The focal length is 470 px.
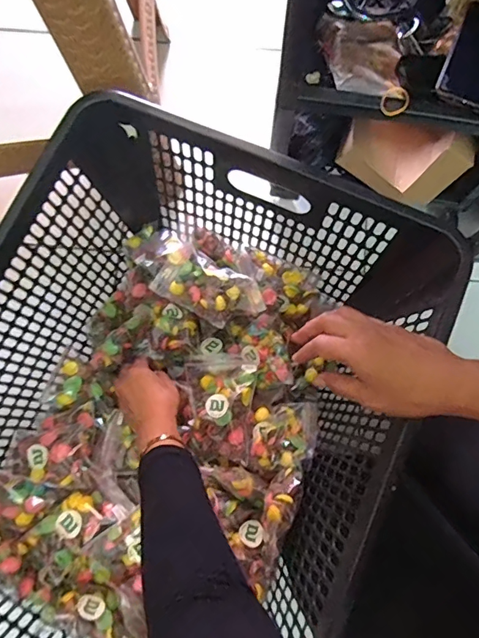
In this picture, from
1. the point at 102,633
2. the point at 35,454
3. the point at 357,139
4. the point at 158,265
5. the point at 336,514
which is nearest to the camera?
the point at 336,514

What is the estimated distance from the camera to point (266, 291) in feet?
2.008

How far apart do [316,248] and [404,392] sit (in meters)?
0.242

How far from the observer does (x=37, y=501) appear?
54.4 cm

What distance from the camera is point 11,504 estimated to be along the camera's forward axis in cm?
54.4

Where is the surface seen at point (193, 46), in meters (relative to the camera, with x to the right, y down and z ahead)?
(-0.081, -0.480, 0.822)

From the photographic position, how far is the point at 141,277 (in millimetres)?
635

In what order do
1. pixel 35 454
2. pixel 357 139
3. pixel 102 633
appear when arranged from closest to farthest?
1. pixel 102 633
2. pixel 35 454
3. pixel 357 139

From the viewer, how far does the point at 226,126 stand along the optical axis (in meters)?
0.922

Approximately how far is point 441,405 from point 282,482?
0.243 m

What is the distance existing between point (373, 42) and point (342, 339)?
1.222 ft

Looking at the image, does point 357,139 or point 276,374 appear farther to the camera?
point 357,139

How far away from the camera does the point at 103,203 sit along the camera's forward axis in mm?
568

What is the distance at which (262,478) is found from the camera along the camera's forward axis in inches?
22.86

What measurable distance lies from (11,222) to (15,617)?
1.395 feet

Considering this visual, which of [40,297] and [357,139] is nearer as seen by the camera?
[40,297]

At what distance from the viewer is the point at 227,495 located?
0.575 meters

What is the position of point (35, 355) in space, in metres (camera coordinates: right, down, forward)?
(-0.250, 0.045, 0.572)

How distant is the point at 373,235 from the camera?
0.504 m

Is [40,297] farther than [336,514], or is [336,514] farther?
[40,297]

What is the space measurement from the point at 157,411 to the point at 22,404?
0.607ft

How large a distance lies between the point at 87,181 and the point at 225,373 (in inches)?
11.58

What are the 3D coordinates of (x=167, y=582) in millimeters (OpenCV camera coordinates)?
(-53, 195, 345)
